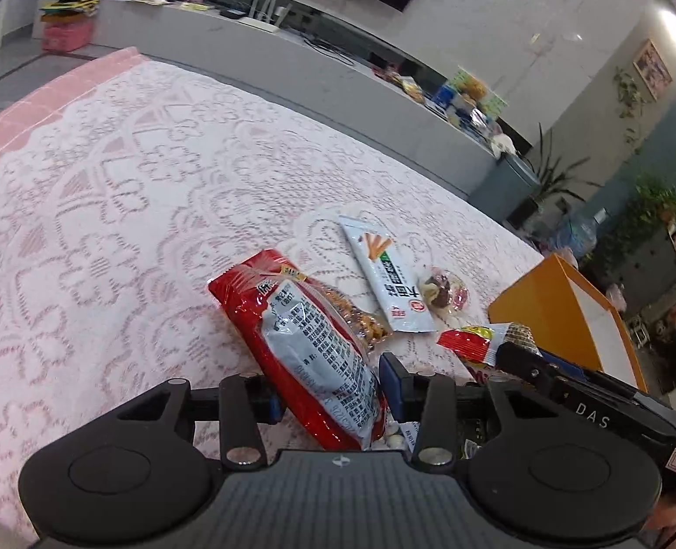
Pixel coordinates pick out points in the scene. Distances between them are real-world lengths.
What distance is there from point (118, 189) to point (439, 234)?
404 mm

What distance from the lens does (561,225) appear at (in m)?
2.081

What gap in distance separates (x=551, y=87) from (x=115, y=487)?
2.243m

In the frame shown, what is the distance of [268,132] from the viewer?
0.411 m

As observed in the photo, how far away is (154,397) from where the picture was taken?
0.262ft

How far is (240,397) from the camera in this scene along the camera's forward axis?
3.39 inches

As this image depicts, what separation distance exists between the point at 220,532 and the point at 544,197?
228.1 centimetres

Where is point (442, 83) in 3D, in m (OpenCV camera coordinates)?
(0.602, -1.116, 1.594)

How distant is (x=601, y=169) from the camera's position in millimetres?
1694

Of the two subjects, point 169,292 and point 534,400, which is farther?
point 169,292

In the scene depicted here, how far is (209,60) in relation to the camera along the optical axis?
134.5 cm

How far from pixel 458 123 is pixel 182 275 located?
67.61 inches

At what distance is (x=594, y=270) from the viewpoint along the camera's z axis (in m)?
2.129

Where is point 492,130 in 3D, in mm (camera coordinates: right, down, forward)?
(900, -848, 1623)

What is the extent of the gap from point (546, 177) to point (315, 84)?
150.8 centimetres

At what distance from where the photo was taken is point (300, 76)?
1.416 m

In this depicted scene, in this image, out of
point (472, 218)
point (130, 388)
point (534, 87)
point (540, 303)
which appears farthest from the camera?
point (534, 87)

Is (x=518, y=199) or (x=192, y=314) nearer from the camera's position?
(x=192, y=314)

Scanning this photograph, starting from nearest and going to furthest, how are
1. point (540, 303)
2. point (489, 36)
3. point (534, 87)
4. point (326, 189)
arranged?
point (540, 303)
point (326, 189)
point (489, 36)
point (534, 87)

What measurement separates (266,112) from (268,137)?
8.0 cm

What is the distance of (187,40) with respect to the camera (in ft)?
4.103

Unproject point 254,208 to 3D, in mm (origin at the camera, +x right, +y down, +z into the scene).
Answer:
(-81, -65, 308)

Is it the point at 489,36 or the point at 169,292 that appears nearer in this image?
the point at 169,292
